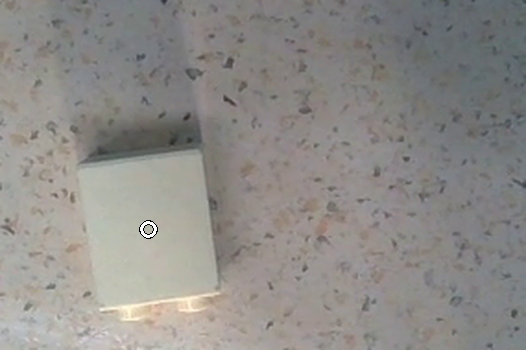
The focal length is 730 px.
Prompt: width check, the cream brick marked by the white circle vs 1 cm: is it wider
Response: yes

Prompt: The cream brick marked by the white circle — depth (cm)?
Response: about 18.2 cm

